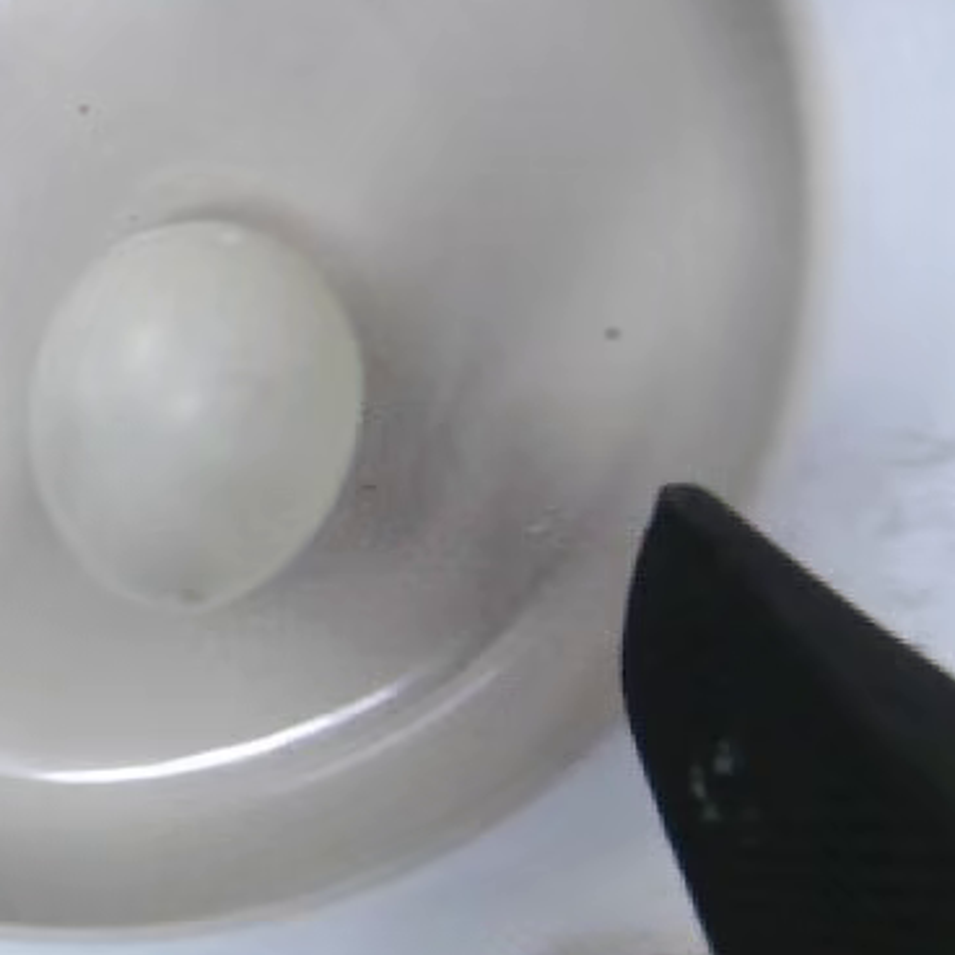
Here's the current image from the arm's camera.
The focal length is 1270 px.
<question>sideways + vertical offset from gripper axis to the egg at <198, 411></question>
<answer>1.7 cm to the left / 3.1 cm down</answer>
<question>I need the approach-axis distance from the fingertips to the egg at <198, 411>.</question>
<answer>Roughly 9.8 cm</answer>
